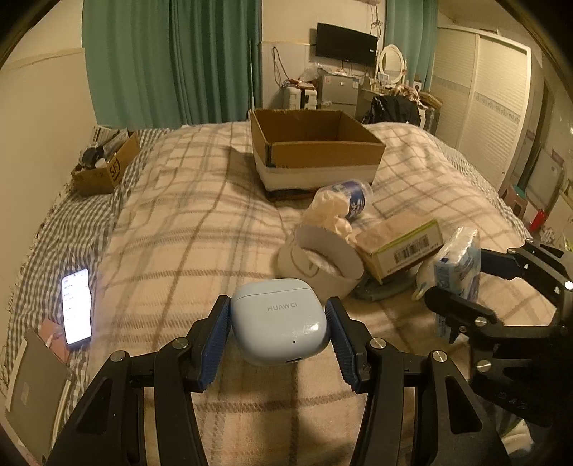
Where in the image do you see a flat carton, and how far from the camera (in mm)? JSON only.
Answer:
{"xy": [398, 244], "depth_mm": 162}

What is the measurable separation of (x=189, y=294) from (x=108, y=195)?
0.507 metres

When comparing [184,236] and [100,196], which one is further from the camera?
[100,196]

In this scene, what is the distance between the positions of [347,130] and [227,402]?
1.710 ft

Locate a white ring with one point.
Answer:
(319, 258)

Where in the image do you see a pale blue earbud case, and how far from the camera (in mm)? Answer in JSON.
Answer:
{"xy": [279, 321], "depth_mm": 95}

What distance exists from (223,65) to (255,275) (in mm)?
2477

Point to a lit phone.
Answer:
(75, 305)

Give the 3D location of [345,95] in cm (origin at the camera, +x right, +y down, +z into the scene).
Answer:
(67.1, -148.1, 174.7)

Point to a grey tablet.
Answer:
(36, 380)

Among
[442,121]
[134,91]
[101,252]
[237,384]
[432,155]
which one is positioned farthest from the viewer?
[442,121]

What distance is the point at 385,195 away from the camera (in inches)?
14.74

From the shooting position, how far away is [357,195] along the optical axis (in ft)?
1.058

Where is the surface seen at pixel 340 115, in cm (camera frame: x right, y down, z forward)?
(14.8, -30.7, 44.2)

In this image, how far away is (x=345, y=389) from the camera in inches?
4.42

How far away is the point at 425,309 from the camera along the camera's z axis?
16.5 centimetres

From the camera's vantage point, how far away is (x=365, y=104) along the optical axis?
1.921m

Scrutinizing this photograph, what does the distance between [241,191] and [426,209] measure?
0.291 meters

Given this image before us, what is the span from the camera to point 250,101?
205.0 cm

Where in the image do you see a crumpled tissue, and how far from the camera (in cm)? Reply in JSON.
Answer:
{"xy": [330, 212], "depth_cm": 27.3}

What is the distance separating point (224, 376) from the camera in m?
0.111

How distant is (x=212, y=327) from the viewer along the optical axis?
82 mm

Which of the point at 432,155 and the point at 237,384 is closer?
the point at 237,384
